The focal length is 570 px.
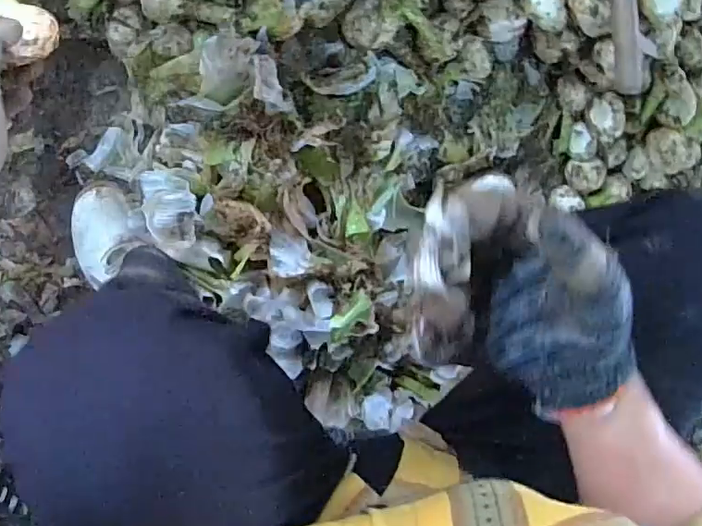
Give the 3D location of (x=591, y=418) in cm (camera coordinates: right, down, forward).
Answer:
(14.5, 8.8, 30.0)

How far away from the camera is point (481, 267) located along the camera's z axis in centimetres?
30.2

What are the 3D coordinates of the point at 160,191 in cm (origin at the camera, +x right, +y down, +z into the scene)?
(-18.0, -6.8, 51.5)

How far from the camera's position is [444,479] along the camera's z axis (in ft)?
1.217

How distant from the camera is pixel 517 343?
309 millimetres

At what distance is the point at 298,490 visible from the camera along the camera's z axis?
0.294 meters

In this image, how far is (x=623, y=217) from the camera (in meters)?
0.329

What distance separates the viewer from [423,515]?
27.9 centimetres

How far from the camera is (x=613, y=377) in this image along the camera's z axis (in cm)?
28.6

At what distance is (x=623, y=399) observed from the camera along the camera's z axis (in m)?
0.293

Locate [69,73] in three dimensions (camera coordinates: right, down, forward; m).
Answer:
(-0.290, -0.203, 0.524)

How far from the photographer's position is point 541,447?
40.1 centimetres
